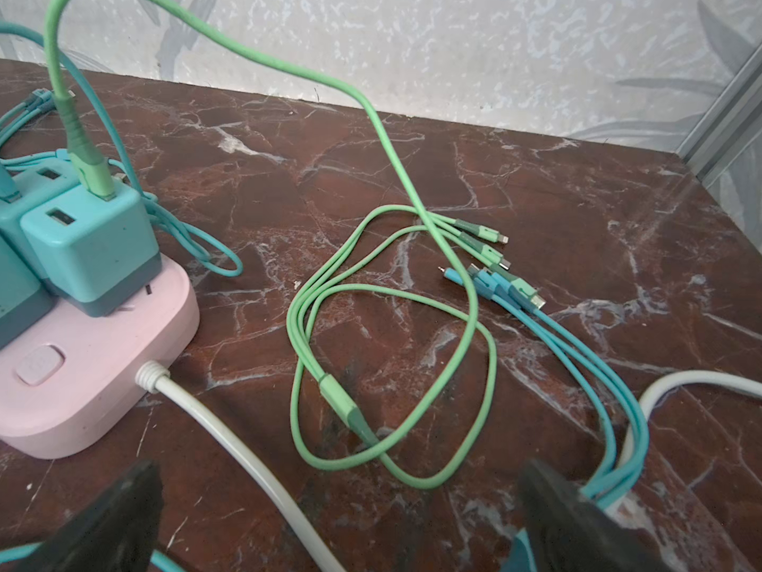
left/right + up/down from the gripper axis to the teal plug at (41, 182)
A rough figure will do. 12 cm left, 5 cm up
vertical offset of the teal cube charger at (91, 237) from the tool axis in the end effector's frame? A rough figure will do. 3 cm up
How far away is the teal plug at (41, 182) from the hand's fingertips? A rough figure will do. Around 16 cm
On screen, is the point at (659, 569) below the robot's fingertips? Yes
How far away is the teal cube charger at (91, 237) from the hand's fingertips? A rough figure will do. Around 12 cm
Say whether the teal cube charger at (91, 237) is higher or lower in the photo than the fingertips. Higher
